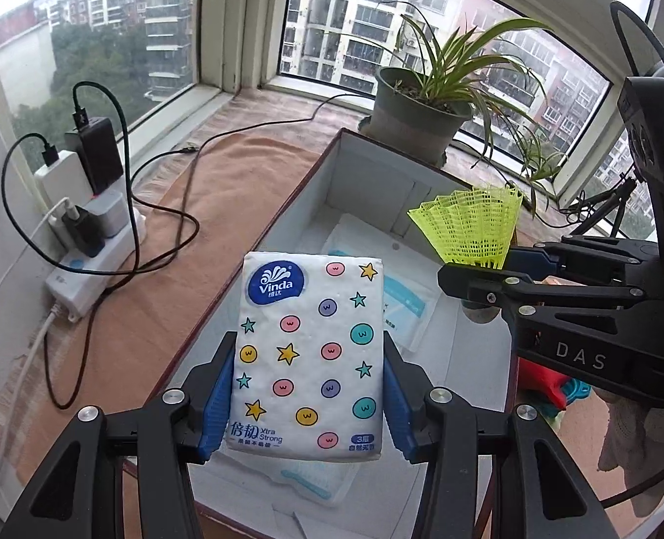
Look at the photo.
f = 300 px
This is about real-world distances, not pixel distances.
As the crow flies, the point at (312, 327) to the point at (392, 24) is 53.4 cm.
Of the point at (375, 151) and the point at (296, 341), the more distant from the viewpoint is the point at (375, 151).
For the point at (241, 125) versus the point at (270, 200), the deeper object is the point at (241, 125).
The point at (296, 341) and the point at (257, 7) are 52.6 cm apart.
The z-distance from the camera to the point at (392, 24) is 38.4 cm.
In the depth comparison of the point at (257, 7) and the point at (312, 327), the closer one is the point at (312, 327).
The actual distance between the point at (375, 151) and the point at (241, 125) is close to 25.7 cm.
